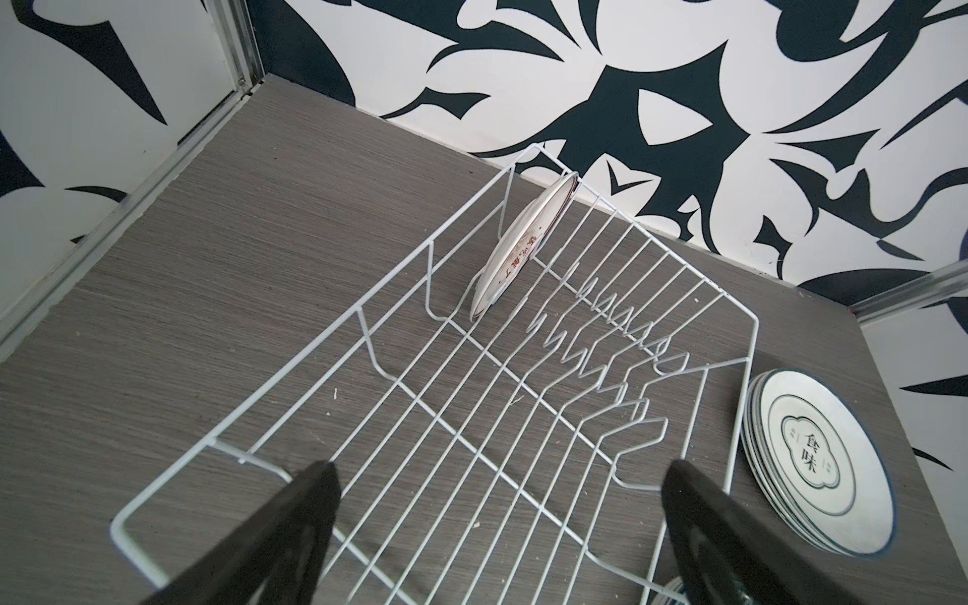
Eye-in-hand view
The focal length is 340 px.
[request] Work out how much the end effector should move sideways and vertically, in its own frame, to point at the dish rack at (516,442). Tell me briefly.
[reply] Move the gripper 2.4 cm right and 20.3 cm down.
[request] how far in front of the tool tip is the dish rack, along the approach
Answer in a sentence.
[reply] Projected onto the approach axis, the distance from the fingertips to the dish rack comes to 18.6 cm.
